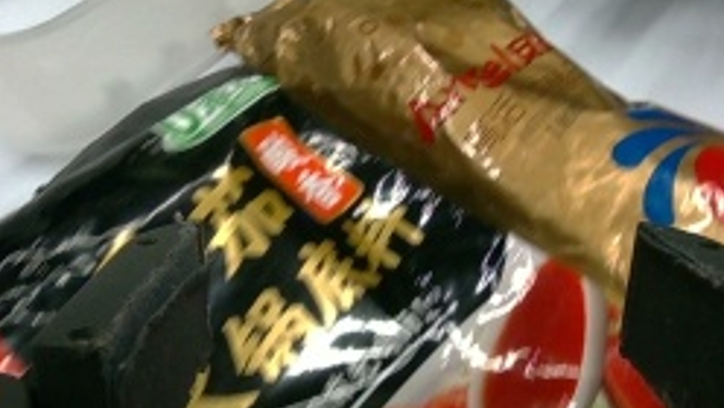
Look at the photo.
The depth of the surface at (626,48) is twenty-six centimetres.
Measured point to point, the surface at (421,179) and the surface at (646,59) are fourteen centimetres apart.
The camera is separated from the surface at (608,257) by fifteen centimetres.
